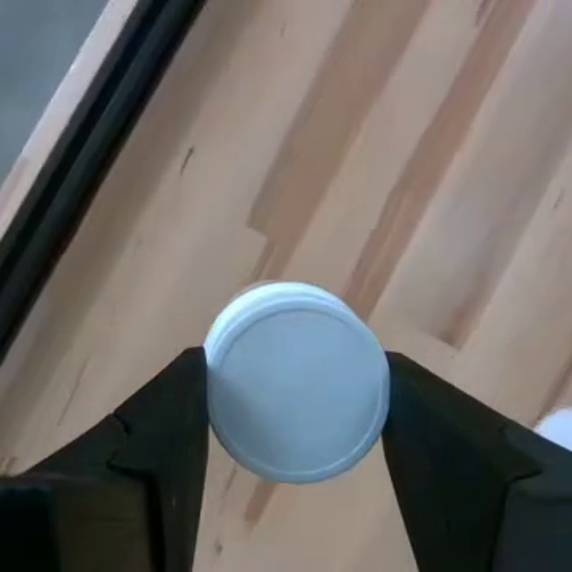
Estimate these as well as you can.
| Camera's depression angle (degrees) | 84 deg |
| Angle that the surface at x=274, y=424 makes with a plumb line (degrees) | 85 deg |
